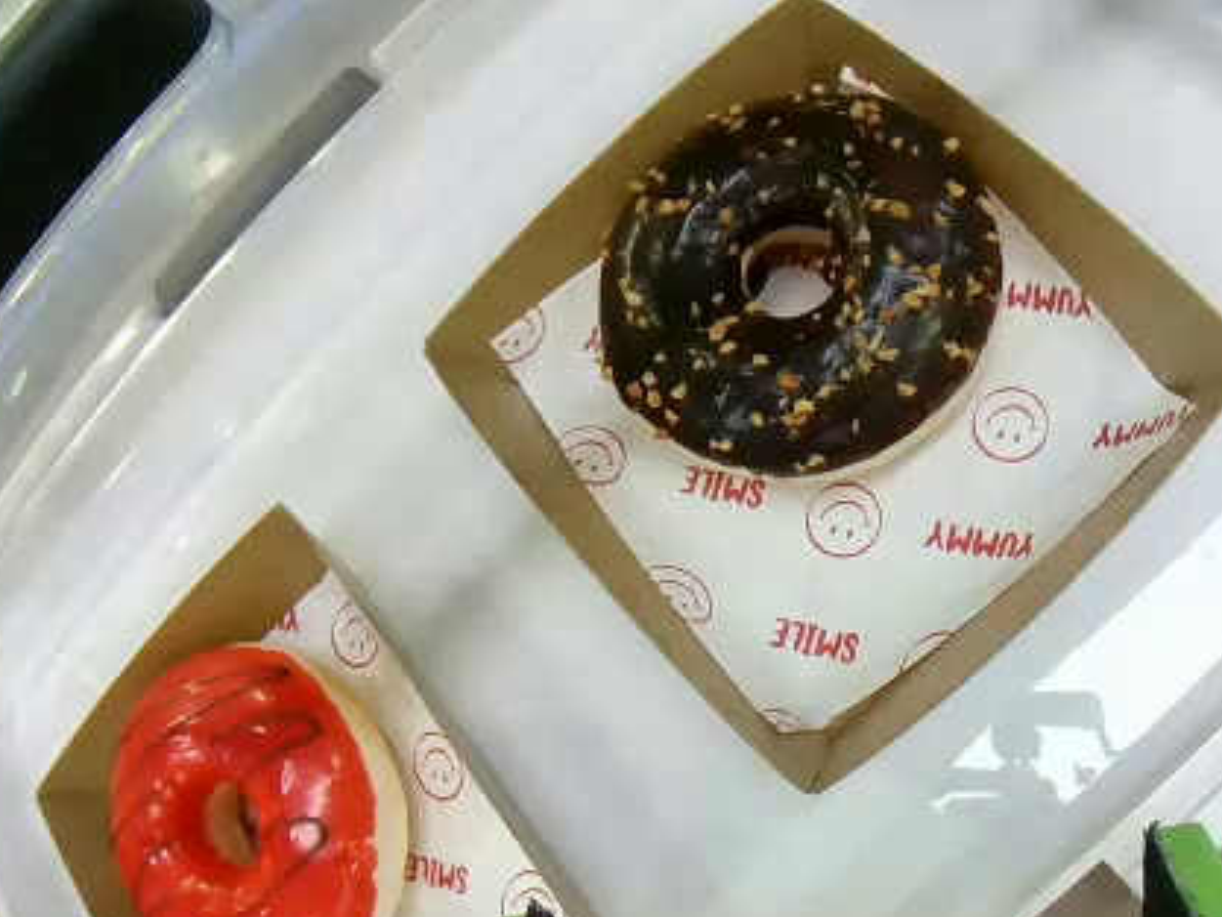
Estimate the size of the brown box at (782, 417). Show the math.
Actual span ≈ 13.8 cm
Edges: (609, 591), (1042, 158)
Span in pixels = √((1042 − 609)² + (591 − 158)²) = 612 px
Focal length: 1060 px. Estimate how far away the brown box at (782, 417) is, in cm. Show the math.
Depth = focal length × actual span ÷ span in pixels = 1060 × 13.8 ÷ 612 = 23.9 cm
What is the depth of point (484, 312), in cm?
25.4
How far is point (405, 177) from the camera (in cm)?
29.0
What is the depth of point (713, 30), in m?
0.273
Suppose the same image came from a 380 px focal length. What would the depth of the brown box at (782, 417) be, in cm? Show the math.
Depth = focal length × actual span ÷ span in pixels = 380 × 13.8 ÷ 612 = 8.6 cm
